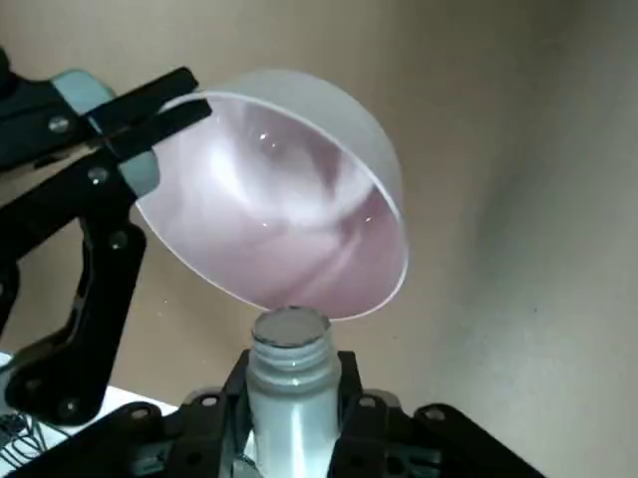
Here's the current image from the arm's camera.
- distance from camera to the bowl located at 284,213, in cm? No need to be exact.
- About 21cm.
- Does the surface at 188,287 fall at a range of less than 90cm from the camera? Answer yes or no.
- Yes.
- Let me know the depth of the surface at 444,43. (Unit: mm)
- About 291mm.
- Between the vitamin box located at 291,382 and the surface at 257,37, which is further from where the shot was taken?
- The surface at 257,37.
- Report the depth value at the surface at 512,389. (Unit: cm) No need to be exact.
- About 40cm.
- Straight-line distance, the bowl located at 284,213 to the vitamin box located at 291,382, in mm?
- About 111mm.
